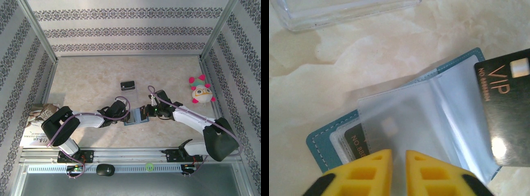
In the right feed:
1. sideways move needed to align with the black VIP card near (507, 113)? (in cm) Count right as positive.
+7.9
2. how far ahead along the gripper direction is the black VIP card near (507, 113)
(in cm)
3.0
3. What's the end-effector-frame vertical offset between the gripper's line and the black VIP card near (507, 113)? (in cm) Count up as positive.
+1.2
